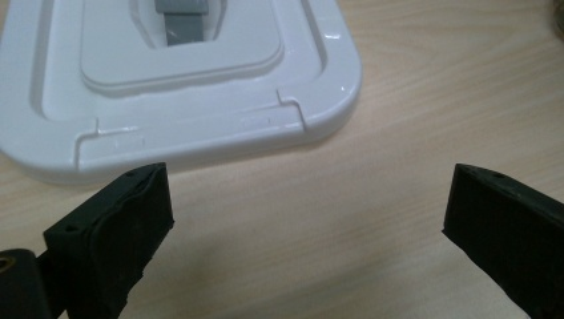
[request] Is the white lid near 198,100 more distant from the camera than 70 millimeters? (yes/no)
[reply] yes
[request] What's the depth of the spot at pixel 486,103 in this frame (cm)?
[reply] 15.1 centimeters
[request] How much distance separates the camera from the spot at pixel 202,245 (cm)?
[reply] 11.4 centimeters
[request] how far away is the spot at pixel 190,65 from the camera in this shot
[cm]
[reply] 13.8 centimeters
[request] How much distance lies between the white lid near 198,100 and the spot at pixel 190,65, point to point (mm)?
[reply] 18 millimeters
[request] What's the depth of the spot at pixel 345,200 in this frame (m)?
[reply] 0.124 meters
